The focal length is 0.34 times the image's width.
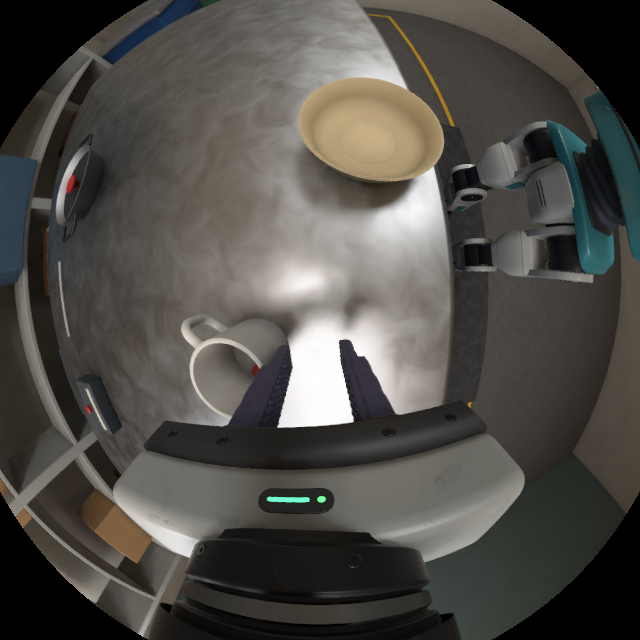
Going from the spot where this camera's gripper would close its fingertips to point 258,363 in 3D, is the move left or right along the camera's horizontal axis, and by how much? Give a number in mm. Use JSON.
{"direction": "left", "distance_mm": 43}

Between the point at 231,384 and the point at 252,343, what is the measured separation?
0.265 ft

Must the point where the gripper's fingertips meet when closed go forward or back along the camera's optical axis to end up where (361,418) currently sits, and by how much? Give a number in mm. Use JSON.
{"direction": "back", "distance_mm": 116}

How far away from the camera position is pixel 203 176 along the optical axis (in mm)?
214

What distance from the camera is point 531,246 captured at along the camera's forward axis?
0.337 metres

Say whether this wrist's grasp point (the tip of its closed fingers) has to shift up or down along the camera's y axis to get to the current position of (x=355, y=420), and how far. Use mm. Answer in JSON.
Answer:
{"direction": "down", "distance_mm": 21}

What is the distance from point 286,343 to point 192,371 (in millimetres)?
106

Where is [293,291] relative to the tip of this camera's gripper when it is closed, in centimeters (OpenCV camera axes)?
(-2.5, -6.4, 3.4)

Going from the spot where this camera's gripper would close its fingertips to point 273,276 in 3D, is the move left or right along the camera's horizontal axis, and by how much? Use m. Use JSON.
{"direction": "left", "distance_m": 0.048}

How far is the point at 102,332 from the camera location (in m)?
0.281

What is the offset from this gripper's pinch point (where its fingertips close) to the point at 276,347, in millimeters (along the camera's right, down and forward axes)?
(-37, -6, 0)

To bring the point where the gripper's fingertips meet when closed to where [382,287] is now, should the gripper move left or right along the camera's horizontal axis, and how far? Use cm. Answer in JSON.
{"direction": "right", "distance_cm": 7.3}

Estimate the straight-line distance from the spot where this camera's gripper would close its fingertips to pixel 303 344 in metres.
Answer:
0.049

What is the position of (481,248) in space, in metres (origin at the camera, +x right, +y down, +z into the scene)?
(0.501, -0.222, 0.524)

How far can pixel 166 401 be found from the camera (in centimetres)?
29.4

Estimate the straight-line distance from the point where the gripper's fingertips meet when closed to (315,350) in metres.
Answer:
0.048

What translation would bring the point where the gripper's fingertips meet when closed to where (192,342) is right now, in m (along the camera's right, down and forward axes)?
(-0.112, -0.012, -0.030)

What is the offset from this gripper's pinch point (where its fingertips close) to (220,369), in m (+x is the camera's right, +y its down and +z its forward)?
(-0.104, 0.022, 0.013)

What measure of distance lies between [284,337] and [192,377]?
0.109m

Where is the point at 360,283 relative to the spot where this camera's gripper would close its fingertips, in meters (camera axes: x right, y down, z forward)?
(0.048, -0.072, 0.027)
